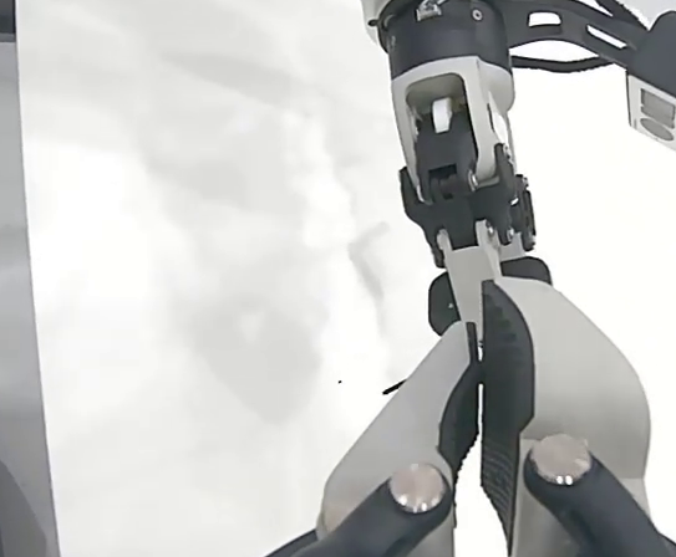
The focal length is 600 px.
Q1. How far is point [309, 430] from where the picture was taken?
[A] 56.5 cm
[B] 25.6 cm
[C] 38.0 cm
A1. C

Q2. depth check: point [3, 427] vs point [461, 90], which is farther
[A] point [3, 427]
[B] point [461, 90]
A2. A

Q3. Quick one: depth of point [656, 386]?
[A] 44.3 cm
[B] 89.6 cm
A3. A

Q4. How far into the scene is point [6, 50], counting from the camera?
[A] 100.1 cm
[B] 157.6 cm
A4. A

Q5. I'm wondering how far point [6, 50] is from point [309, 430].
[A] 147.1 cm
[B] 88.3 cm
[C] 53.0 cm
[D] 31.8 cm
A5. B

